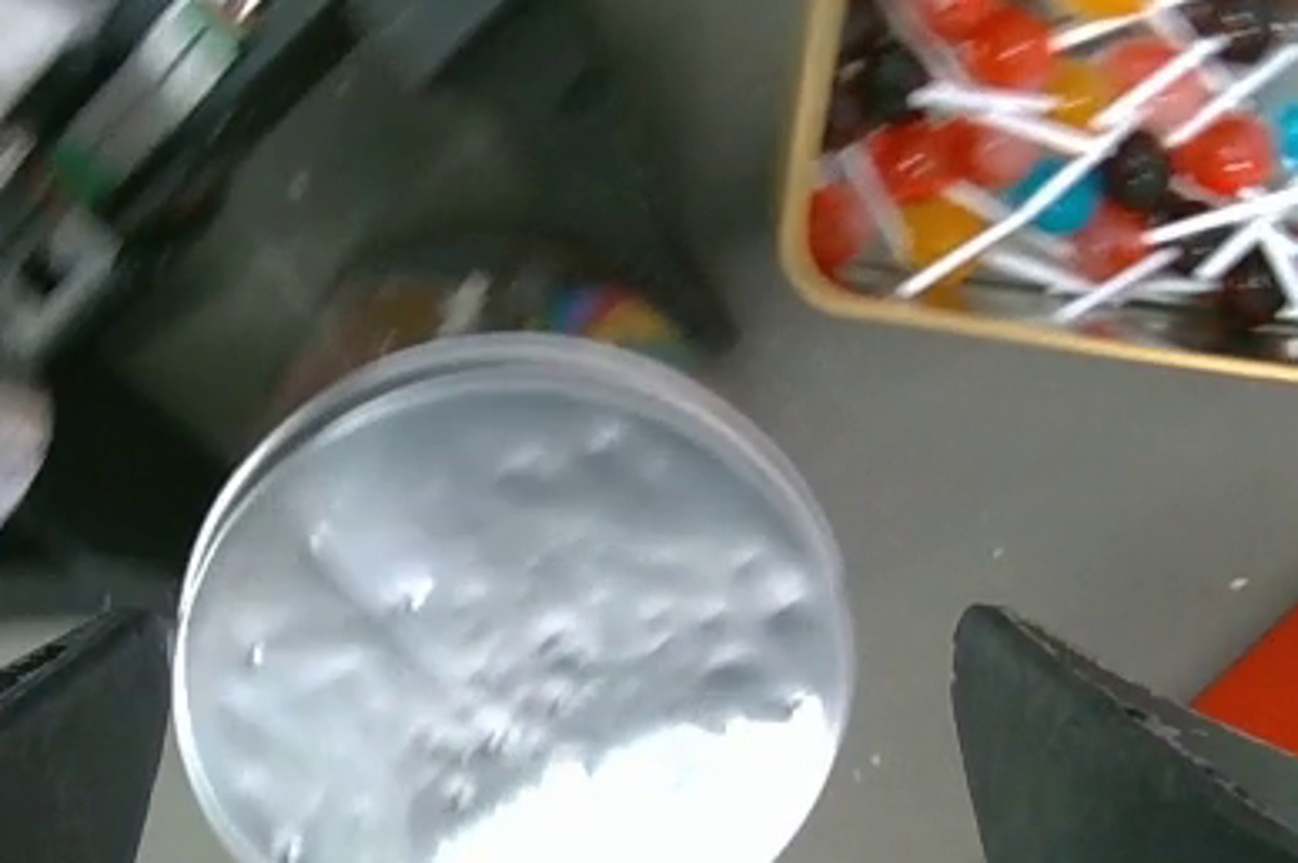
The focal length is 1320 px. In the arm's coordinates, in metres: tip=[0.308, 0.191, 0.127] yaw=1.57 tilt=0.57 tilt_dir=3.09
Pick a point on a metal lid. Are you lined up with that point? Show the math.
Metal lid: pixel (513, 647)
Where the gripper would land: (556, 597)
Offset right in the image ≈ -0.006 m
Offset up in the image ≈ -0.007 m
Image right, in the arm's axes = (cos(yaw), sin(yaw)) = (cos(1.57), sin(1.57)) = (0.001, 1.000)
Image up, in the arm's axes = (-sin(yaw), cos(yaw)) = (-1.000, 0.001)
Move = offset right × image right + offset up × image up = -0.006 × (0.001, 1.000) + (-0.007) × (-1.000, 0.001) = (0.007, -0.006) m
New position = tip + move = (0.308, 0.191) + (0.007, -0.006) = (0.315, 0.185) m
Length of the move = √(0.007² + (-0.006)²) = 0.009 m
Lined up (within 0.02 m)? 0.009 < 0.02, so yes
